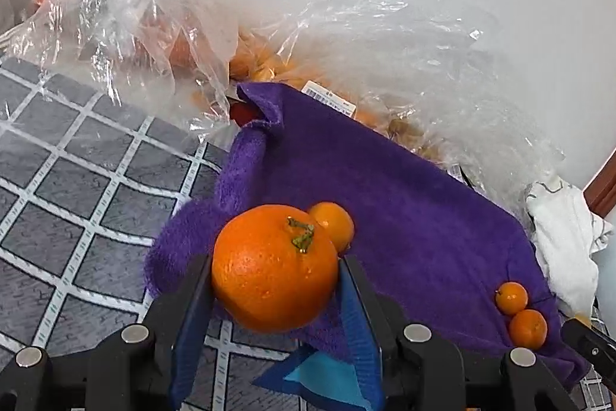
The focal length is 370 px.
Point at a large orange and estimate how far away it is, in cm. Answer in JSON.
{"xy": [272, 258], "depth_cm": 10.2}
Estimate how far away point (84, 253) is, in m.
0.16
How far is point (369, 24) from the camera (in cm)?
37.5
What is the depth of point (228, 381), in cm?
15.0
